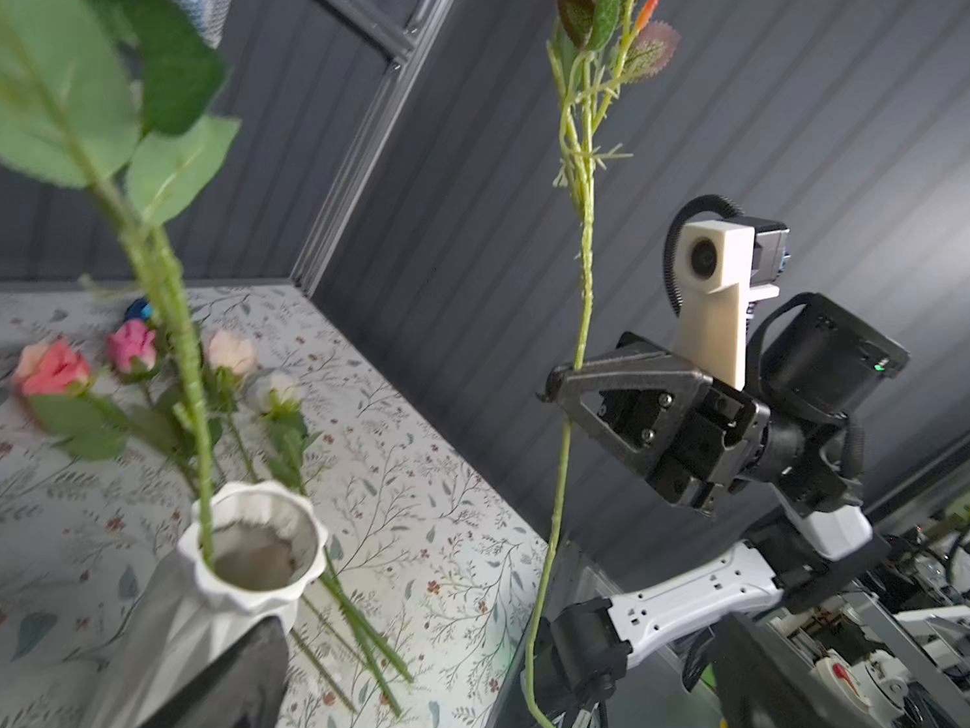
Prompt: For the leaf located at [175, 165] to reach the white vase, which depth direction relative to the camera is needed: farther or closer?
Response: farther

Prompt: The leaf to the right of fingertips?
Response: no

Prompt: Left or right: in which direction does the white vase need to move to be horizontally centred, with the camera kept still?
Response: right

